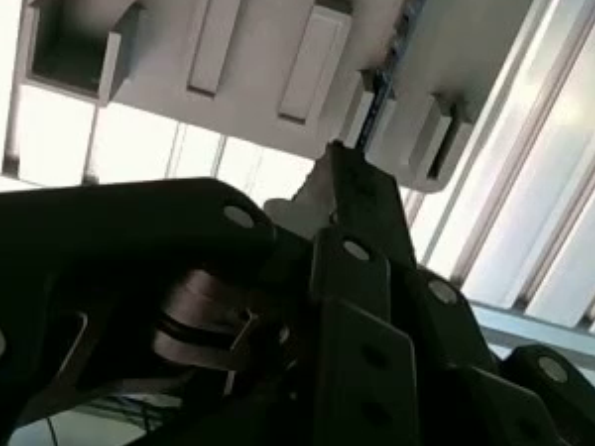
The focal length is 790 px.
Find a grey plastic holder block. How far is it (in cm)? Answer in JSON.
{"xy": [326, 32], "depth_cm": 33.5}
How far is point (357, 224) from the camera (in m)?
0.143
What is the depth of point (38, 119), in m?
0.379
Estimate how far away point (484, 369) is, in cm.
11.7
